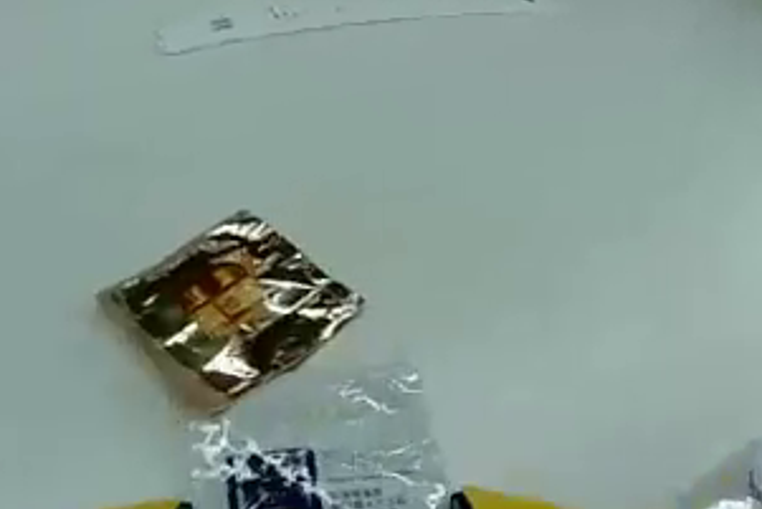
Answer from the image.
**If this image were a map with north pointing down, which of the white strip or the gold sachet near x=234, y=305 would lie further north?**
The gold sachet

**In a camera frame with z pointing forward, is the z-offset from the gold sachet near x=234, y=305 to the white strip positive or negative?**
Positive

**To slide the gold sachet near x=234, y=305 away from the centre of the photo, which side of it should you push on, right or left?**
Right

